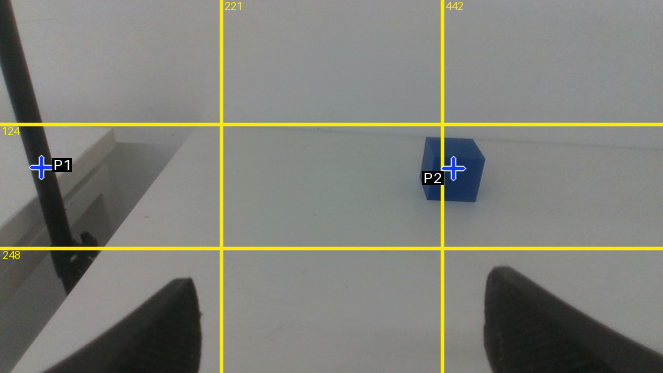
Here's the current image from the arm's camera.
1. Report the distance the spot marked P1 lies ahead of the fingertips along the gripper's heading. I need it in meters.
0.317 m.
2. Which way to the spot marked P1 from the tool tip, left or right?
Left.
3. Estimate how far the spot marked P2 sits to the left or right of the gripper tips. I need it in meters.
Right: 0.118 m.
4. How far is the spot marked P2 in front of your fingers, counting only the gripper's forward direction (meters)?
0.339 m.
